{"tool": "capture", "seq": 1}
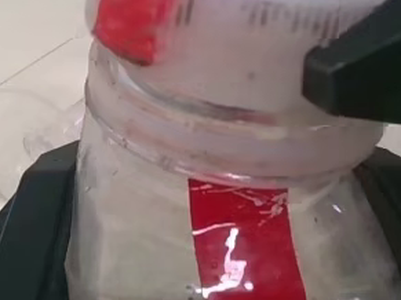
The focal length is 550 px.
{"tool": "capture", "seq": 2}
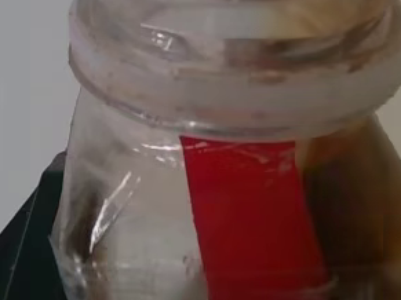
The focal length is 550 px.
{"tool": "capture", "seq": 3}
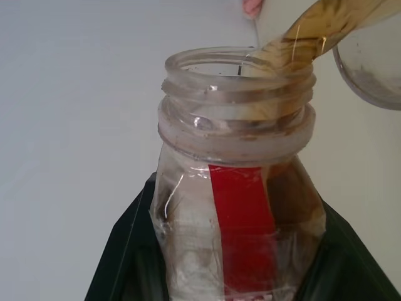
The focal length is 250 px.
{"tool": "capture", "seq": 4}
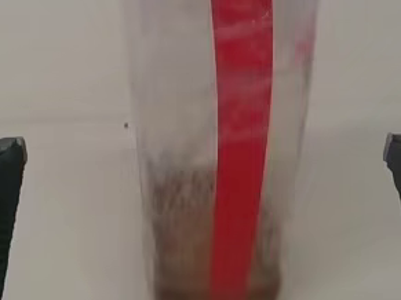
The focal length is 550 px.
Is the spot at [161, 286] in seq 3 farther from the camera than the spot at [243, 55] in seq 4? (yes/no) no
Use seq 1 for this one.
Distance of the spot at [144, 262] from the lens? 0.061m
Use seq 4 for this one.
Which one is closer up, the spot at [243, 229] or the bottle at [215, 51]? the bottle at [215, 51]
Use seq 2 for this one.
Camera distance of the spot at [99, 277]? 0.064m
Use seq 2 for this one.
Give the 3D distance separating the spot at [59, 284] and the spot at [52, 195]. 0.014m
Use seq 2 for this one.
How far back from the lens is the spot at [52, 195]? 0.074m
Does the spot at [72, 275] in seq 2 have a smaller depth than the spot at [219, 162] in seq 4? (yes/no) yes
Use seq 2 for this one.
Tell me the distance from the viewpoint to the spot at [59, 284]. 0.064m
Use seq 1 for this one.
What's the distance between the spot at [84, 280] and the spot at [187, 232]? 0.013m
